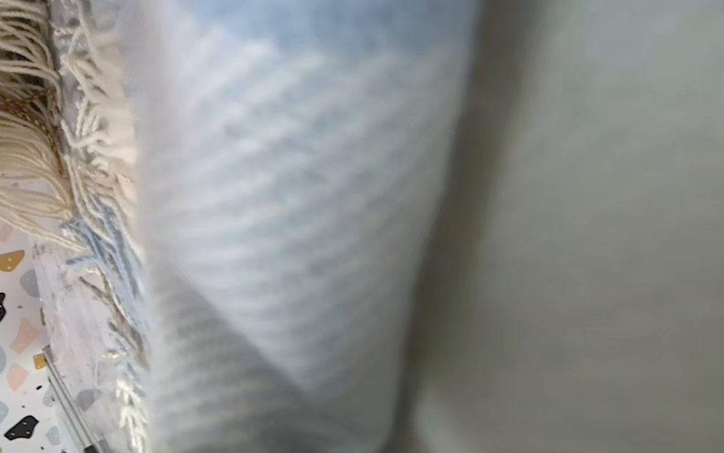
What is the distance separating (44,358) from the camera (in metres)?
0.60

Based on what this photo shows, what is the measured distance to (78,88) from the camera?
0.25m

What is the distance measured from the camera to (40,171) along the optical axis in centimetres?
29.8

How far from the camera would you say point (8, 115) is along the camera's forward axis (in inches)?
10.99

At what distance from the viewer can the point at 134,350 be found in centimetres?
27.6

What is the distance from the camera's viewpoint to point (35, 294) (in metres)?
0.58

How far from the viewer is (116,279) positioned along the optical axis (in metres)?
0.27

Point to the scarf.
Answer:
(286, 129)

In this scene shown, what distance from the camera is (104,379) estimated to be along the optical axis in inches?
14.48
